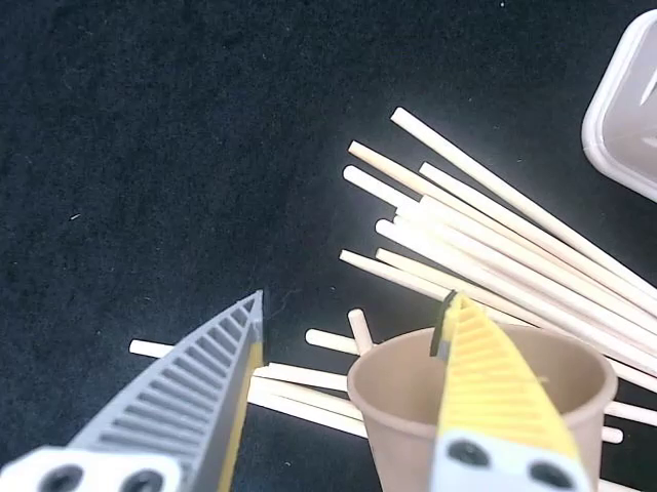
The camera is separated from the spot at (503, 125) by 7.2 inches.
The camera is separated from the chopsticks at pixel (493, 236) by 7.0 inches.
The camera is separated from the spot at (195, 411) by 3.4 inches.
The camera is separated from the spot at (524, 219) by 7.2 inches.
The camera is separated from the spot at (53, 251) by 6.9 inches.
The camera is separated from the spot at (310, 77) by 7.1 inches.
